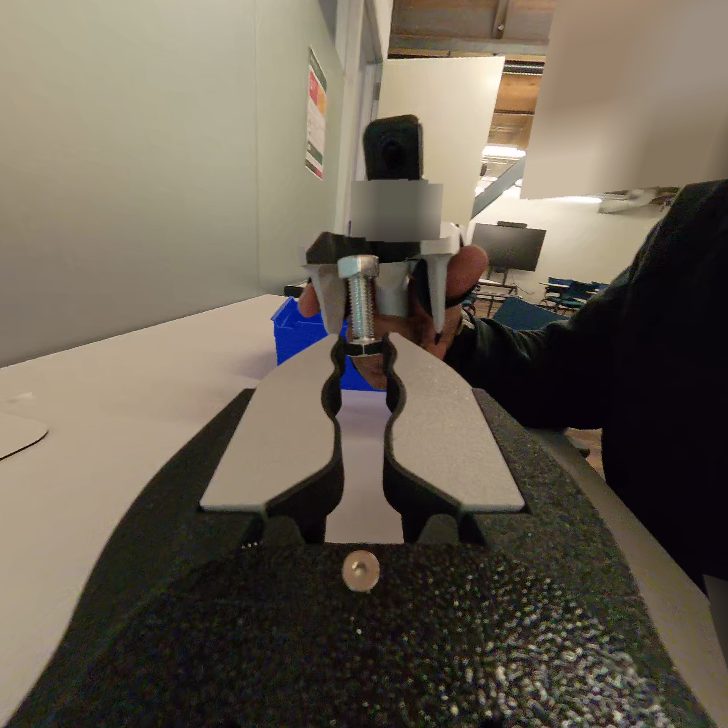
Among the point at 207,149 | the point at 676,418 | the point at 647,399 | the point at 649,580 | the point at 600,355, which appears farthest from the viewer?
the point at 207,149

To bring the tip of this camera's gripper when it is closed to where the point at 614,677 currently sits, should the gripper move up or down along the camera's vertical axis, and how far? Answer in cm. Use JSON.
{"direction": "down", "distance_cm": 5.1}

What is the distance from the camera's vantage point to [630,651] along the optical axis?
0.148 feet

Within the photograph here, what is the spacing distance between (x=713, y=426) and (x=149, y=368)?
0.616 m

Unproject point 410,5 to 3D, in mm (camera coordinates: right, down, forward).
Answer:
(390, -3031, 2585)

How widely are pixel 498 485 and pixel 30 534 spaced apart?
29.4 cm

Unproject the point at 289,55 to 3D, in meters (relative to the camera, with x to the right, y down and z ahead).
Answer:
(-0.260, -1.073, 1.062)

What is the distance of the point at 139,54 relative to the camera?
53.8 centimetres

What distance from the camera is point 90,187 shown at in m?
0.490

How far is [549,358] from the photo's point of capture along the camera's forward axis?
0.353 meters

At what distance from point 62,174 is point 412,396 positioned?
649 millimetres

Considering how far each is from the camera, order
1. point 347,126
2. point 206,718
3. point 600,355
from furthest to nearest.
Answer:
point 347,126 → point 600,355 → point 206,718

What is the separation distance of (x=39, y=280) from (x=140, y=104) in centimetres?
37.1

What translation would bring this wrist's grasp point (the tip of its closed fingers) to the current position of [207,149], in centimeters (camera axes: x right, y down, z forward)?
(-37.7, -50.7, 59.4)

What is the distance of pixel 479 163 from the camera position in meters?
2.430

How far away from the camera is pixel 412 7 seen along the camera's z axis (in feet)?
8.481

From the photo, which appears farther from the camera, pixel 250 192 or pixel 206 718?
pixel 250 192

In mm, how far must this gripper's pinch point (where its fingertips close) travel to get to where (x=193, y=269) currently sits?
770

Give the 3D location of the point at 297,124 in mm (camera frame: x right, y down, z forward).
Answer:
(-264, -955, 1219)

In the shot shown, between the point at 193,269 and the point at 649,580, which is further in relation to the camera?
the point at 193,269

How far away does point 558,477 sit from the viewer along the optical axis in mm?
71

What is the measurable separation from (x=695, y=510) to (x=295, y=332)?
0.414 metres

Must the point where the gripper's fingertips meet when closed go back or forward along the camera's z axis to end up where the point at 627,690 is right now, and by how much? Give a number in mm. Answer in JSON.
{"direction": "back", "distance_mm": 105}

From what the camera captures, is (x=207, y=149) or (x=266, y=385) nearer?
(x=266, y=385)

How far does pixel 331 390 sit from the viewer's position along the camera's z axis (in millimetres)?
98

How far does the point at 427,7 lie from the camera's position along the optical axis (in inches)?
101.18

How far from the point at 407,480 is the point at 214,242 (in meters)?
0.924
